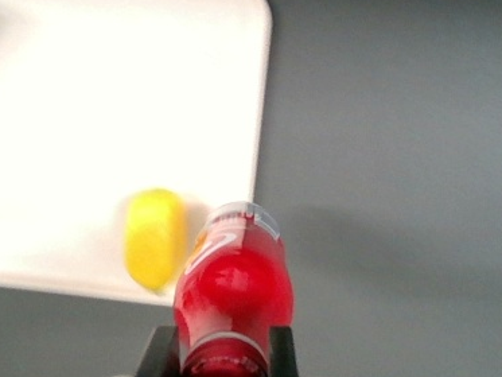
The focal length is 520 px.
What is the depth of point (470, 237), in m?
0.431
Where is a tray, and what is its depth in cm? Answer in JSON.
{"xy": [53, 96], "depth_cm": 42.0}
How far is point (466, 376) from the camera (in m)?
0.448
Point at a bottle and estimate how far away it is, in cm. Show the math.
Pixel: (232, 291)
Opposite edges: (176, 325), (290, 325)
Size in the image = 290 - 176 = 114 px
True size ≈ 4.3 cm
Distance from the camera = focal length × true size / size in the image = 520 × 4.3 / 114 = 19.6 cm
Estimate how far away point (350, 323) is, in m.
0.443
